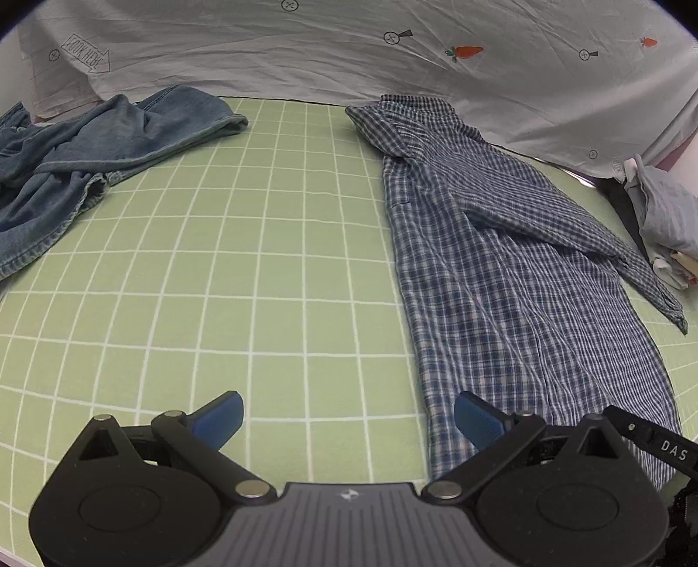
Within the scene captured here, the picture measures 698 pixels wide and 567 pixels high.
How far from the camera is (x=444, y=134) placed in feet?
1.586

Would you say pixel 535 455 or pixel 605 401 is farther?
pixel 605 401

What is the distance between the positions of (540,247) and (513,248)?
60 mm

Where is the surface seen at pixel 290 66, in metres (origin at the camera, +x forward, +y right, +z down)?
(0.459, -0.105, -0.464)

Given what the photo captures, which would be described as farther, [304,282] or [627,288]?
[627,288]

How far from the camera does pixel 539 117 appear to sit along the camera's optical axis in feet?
1.739

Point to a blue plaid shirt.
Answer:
(515, 269)

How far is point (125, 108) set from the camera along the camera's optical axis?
1.052ft

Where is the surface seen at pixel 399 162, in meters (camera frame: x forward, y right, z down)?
(0.377, 0.065, -0.199)

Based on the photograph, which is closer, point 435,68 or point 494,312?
point 494,312

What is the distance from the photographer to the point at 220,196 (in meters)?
0.304

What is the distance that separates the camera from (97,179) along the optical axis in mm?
248

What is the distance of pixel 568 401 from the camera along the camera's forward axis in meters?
0.244

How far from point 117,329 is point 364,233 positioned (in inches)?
9.46

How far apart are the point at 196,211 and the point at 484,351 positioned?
0.968 ft

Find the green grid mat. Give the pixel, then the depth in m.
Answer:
[262,261], 0.269 m

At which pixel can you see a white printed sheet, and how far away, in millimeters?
(349,49), 442 millimeters

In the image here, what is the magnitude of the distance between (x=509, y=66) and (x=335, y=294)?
1.997 feet

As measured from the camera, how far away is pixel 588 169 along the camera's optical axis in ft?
2.031

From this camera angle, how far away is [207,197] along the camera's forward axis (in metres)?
0.299
